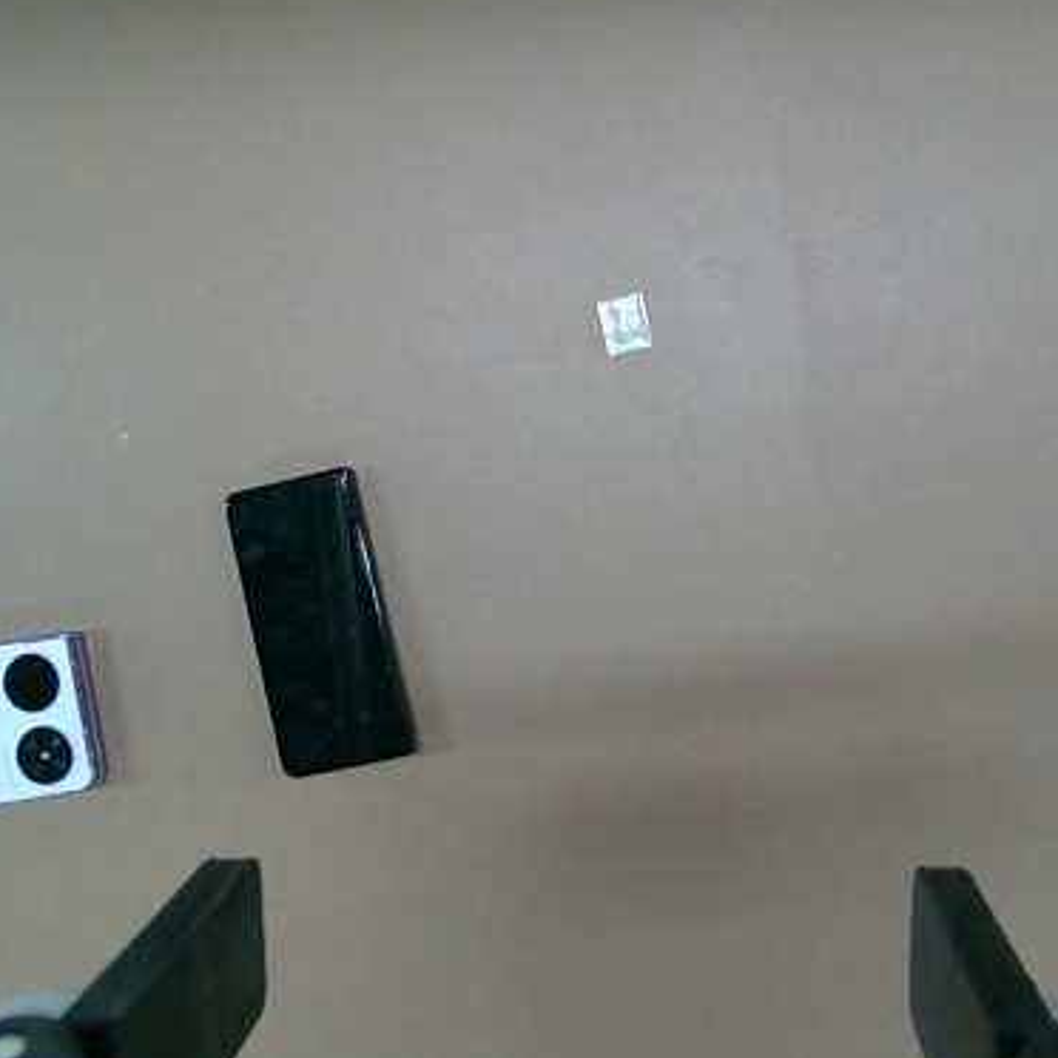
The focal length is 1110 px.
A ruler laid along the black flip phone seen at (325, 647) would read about 15 centimetres.
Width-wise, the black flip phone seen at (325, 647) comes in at 7 centimetres.
